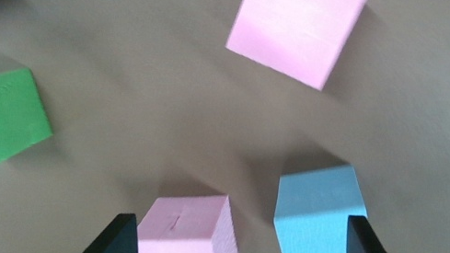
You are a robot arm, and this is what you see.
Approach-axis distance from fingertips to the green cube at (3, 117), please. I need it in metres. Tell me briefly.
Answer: 0.099 meters along the approach axis.
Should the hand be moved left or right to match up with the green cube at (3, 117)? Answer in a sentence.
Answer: That's left.
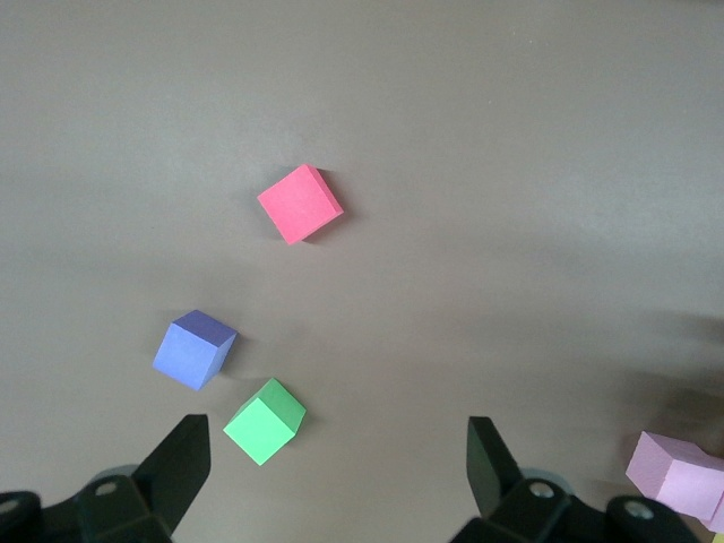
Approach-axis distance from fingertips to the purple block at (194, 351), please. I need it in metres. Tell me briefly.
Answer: 0.315 meters along the approach axis.
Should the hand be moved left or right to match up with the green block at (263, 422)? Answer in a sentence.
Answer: That's left.
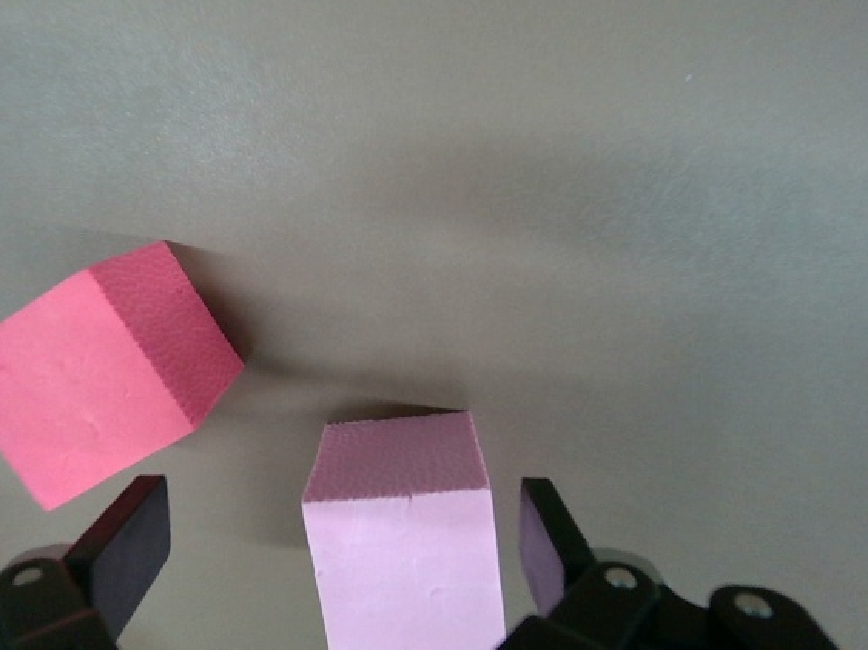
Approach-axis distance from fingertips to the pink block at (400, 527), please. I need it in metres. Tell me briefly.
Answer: 0.025 meters along the approach axis.
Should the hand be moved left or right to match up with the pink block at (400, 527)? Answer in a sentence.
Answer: That's right.
